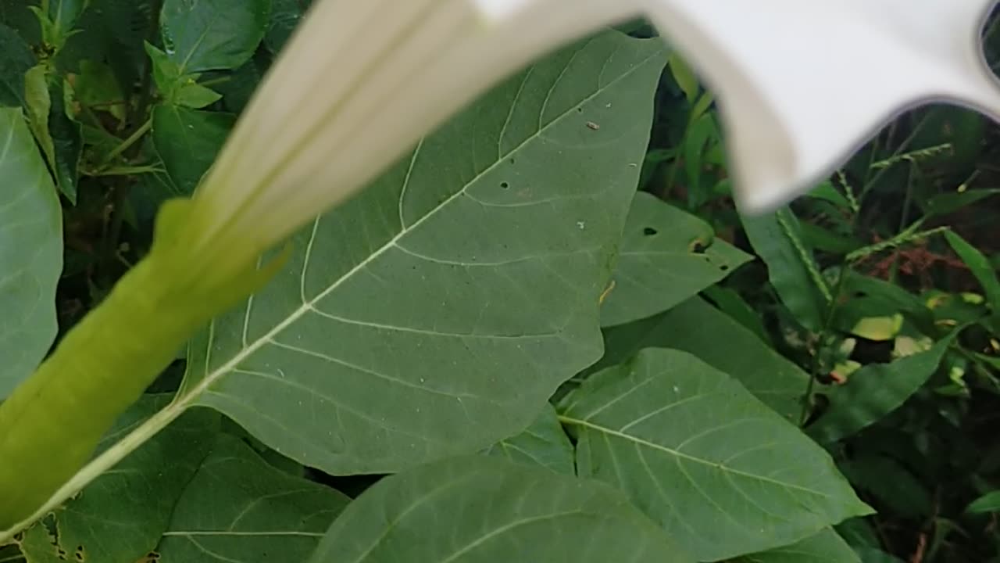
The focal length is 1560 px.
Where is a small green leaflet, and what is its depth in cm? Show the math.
Pixel: (704, 457)
Opposite edges: (575, 391), (869, 511)
Size in pixels = √((869 - 575)² + (511 - 391)²) = 318 px
Real size ≈ 9.4 cm
Distance = focal length · real size / size in pixels = 1560 · 9.4 / 318 = 46.1 cm
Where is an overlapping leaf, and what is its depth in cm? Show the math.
Pixel: (446, 277)
Opposite edges: (270, 445), (662, 64)
Size in pixels = √((662 - 270)² + (445 - 64)²) = 547 px
Real size ≈ 13.8 cm
Distance = focal length · real size / size in pixels = 1560 · 13.8 / 547 = 39.4 cm
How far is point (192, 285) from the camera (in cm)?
28.2
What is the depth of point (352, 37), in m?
0.252
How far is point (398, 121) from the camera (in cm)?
25.3
